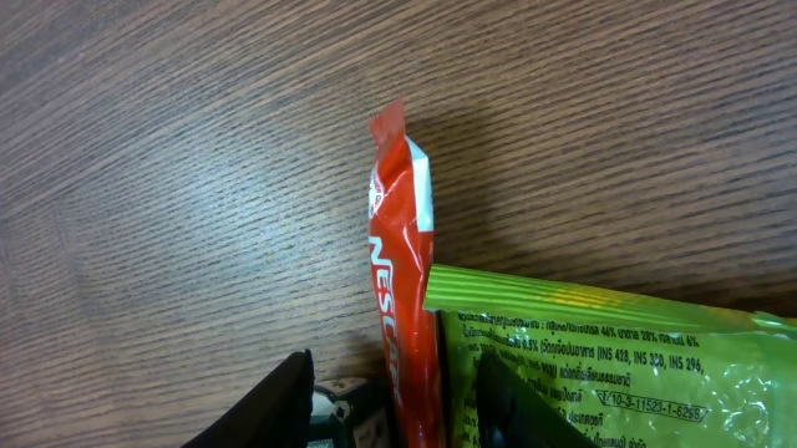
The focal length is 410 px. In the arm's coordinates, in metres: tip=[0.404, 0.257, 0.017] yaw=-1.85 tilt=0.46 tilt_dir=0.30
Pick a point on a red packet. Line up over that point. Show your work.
Red packet: at (400, 194)
Spot straight below the gripper: (393, 370)
Error right in the image ≈ 0.002 m
Error up in the image ≈ 0.041 m
Image right, in the arm's axes = (cos(yaw), sin(yaw)) = (cos(-1.85), sin(-1.85)) = (-0.276, -0.961)
Image up, in the arm's axes = (-sin(yaw), cos(yaw)) = (0.961, -0.276)
Move = error right × image right + error up × image up = 0.002 × (-0.276, -0.961) + 0.041 × (0.961, -0.276) = (0.039, -0.013) m
Goal = tip + move = (0.404, 0.257) + (0.039, -0.013) = (0.443, 0.244) m
Distance to move = √(0.039² + (-0.013)²) = 0.041 m
Lined up before moving (within 0.02 m)? 0.041 ≥ 0.02, so no
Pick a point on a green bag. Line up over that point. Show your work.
Green bag: at (663, 372)
Spot straight below the gripper: (393, 370)
Error right in the image ≈ 0.056 m
Error up in the image ≈ 0.005 m
Image right, in the arm's axes = (cos(yaw), sin(yaw)) = (cos(-1.85), sin(-1.85)) = (-0.276, -0.961)
Image up, in the arm's axes = (-sin(yaw), cos(yaw)) = (0.961, -0.276)
Move = error right × image right + error up × image up = 0.056 × (-0.276, -0.961) + 0.005 × (0.961, -0.276) = (-0.011, -0.055) m
Goal = tip + move = (0.404, 0.257) + (-0.011, -0.055) = (0.393, 0.202) m
Distance to move = √((-0.011)² + (-0.055)²) = 0.056 m
Lined up before moving (within 0.02 m)? 0.056 ≥ 0.02, so no
